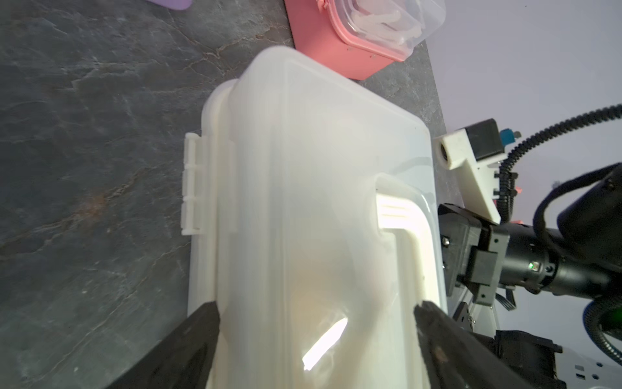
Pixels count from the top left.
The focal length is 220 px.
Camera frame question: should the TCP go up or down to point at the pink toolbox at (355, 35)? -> Up.
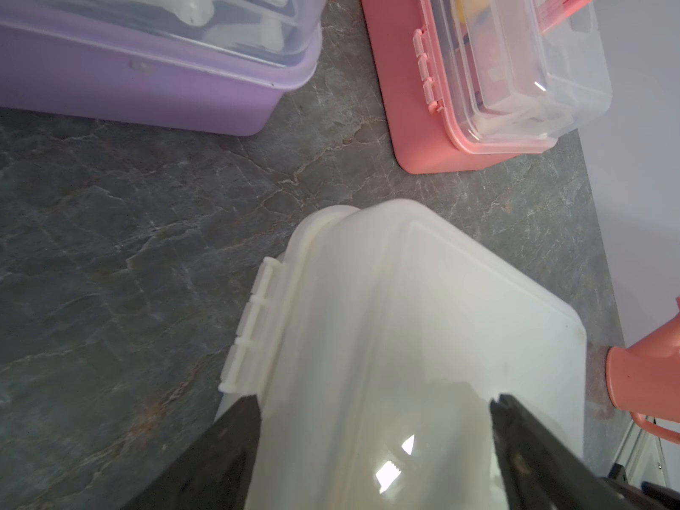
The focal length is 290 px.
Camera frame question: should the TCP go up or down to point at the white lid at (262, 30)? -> Up.
